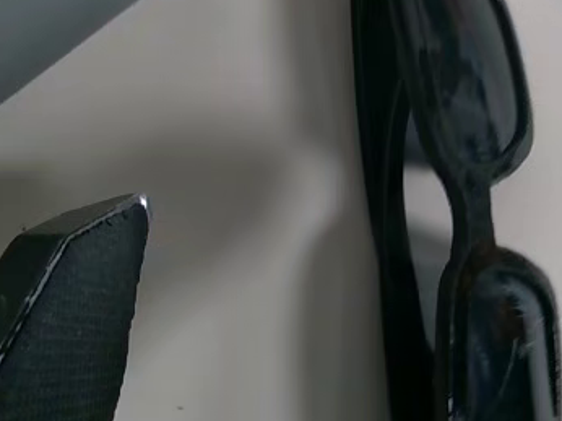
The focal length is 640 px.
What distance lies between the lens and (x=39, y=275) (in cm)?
7.0

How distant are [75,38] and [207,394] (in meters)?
0.069

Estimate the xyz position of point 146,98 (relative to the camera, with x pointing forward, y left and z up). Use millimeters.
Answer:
(125, 26, 22)

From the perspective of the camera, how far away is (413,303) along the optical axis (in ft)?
0.463

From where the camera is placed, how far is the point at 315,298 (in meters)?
0.135

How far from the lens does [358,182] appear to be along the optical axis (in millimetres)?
141

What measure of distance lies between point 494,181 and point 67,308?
94 mm

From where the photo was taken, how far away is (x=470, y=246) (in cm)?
12.6

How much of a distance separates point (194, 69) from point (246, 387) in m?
0.064

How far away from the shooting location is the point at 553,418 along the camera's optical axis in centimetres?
13.3

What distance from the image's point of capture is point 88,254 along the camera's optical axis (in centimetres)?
8.1

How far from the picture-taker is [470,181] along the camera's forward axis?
0.129 metres

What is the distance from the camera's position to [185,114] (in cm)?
12.8

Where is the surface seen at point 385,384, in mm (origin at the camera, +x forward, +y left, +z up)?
(140, -23, -37)

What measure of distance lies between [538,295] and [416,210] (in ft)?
0.104

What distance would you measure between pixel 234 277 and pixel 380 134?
45mm

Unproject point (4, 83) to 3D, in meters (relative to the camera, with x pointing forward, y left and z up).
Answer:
(0.101, 0.044, 0.020)

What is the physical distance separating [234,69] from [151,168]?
2.8 centimetres
